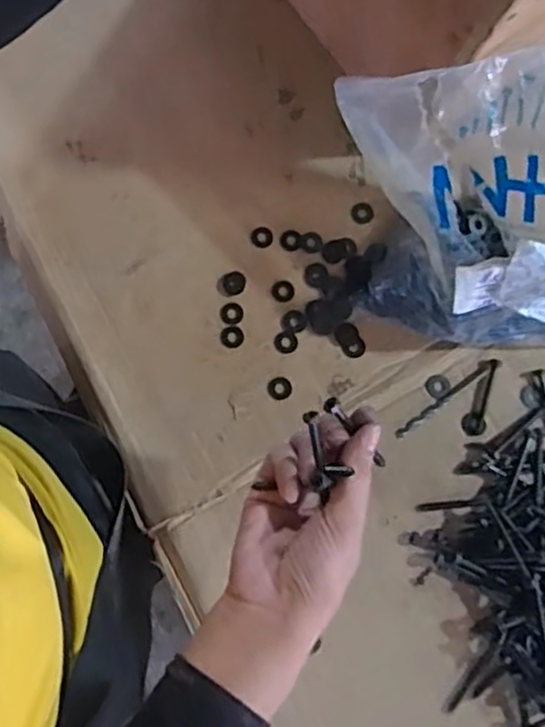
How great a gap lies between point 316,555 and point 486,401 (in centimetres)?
25.7

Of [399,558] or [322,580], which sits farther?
[399,558]

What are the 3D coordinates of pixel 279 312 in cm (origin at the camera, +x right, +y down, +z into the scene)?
(0.5, -4.5, 59.1)

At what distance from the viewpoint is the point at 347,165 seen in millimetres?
608

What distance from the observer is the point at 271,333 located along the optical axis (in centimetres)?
58.9

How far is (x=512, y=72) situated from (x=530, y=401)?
0.27 meters

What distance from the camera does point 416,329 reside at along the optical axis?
1.886 feet

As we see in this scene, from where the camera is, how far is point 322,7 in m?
0.58

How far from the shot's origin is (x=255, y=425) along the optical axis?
0.58 m

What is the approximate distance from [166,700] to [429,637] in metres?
0.27

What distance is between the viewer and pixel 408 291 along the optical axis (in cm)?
56.8

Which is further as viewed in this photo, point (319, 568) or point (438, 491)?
point (438, 491)

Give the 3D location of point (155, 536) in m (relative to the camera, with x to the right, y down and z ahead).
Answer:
(-0.093, 0.131, 0.561)

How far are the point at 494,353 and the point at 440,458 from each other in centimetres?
9.9

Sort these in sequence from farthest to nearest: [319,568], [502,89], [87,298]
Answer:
[87,298] → [502,89] → [319,568]

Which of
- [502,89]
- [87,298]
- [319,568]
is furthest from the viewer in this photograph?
[87,298]

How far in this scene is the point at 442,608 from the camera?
1.924 feet

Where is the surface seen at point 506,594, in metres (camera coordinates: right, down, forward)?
(0.175, 0.170, 0.580)

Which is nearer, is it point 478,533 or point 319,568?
point 319,568

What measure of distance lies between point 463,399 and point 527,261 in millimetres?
147

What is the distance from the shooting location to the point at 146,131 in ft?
1.95

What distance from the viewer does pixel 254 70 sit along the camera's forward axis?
61.1 cm

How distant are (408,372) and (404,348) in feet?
0.06
